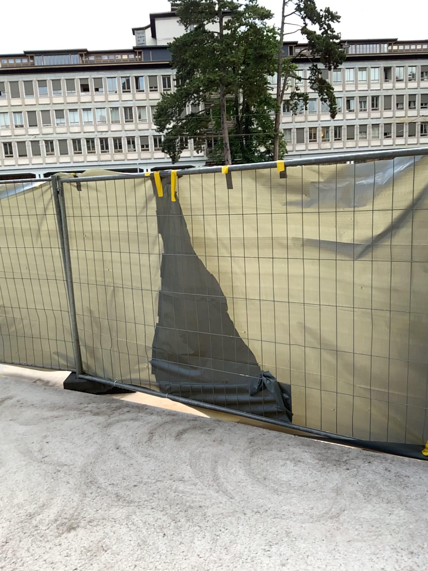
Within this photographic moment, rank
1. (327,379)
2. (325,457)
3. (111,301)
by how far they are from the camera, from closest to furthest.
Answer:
(325,457) < (327,379) < (111,301)

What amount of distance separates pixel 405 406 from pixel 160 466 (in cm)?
154

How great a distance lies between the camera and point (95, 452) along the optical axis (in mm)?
3035

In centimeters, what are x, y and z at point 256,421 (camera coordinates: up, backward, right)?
(-99, -342, 30)

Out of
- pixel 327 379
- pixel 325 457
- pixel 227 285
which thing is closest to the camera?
pixel 325 457

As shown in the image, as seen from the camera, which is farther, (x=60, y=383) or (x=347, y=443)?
(x=60, y=383)

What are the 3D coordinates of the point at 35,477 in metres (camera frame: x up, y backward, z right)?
(-1.14, -2.81, -1.06)

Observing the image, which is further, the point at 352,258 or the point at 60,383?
the point at 60,383

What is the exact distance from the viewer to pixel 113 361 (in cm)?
434

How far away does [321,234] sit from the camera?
120 inches

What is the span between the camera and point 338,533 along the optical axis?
2.14 meters

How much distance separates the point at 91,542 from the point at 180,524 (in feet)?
1.37

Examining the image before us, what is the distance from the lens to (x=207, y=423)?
3.35 meters

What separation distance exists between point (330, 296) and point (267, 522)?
1.48 m

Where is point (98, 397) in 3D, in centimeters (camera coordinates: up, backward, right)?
(-96, -403, -99)

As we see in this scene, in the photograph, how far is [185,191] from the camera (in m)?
3.48

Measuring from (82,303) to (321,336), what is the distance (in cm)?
238

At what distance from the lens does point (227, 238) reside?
3.46 metres

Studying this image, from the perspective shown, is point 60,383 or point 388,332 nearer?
point 388,332

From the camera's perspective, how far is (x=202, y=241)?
356 cm

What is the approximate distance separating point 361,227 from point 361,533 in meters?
1.63

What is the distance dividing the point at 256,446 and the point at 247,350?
81 cm

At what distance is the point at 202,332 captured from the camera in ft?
12.1
